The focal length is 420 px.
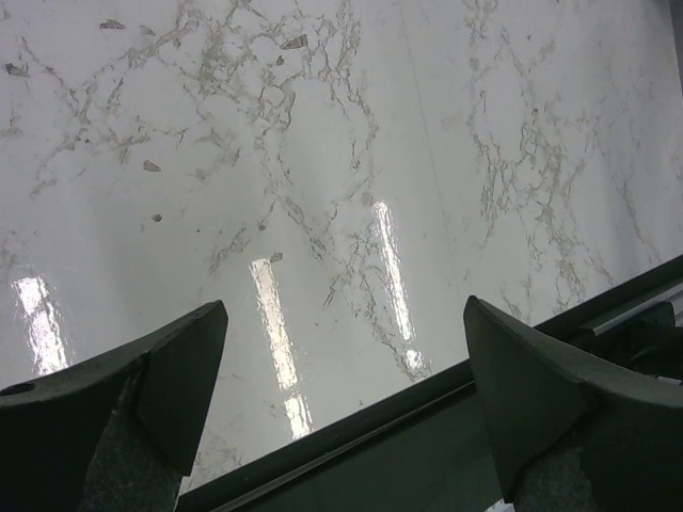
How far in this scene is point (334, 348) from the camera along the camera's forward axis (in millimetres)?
333

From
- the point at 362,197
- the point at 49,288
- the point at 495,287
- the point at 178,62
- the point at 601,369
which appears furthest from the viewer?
the point at 495,287

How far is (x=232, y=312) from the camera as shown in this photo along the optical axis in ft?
0.970

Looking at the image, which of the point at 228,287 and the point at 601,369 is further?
the point at 228,287

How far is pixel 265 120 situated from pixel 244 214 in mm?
73

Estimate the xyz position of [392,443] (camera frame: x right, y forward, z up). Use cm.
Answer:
(3.8, 35.5, -15.8)

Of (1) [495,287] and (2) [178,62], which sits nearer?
(2) [178,62]

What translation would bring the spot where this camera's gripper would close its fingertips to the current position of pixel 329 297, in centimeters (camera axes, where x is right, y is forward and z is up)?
(-1.3, 18.3, -1.3)

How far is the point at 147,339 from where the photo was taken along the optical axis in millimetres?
106

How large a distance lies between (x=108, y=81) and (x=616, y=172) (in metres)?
0.567

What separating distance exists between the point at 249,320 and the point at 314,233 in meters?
0.083

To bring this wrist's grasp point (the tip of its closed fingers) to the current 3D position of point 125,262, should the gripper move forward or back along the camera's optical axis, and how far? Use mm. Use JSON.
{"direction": "forward", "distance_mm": 114}

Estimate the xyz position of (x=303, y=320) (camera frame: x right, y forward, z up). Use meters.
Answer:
(-0.033, 0.321, -0.048)

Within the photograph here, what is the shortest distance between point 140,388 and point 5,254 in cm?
21.2

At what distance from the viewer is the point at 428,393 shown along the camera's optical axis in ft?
1.244

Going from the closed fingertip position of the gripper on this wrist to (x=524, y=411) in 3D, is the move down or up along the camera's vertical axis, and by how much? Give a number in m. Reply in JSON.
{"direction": "down", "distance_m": 0.018}

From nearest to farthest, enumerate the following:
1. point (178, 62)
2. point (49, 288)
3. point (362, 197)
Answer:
point (49, 288)
point (178, 62)
point (362, 197)

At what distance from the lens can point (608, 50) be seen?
1.753 feet

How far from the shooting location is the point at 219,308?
0.462ft

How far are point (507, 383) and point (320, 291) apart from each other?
0.751 ft

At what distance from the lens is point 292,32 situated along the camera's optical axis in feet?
1.060

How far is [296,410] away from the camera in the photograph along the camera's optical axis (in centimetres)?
31.7

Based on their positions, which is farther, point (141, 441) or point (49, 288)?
point (49, 288)

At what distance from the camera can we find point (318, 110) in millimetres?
332

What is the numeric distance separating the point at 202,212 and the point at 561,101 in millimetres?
428

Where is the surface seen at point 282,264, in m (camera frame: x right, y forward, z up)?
(-0.049, 0.314, -0.005)

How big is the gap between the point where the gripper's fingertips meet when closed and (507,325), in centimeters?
5.8
